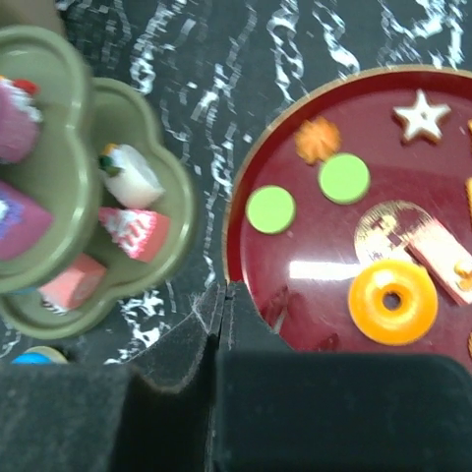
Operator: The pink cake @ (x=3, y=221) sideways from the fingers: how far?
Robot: left by 155 mm
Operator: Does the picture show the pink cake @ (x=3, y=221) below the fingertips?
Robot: no
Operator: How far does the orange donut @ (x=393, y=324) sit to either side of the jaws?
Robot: right by 122 mm
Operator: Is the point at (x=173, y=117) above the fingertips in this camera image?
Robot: yes
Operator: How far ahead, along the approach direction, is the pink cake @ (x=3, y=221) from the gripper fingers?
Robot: about 112 mm
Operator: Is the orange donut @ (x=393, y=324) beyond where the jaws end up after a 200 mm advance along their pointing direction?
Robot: no
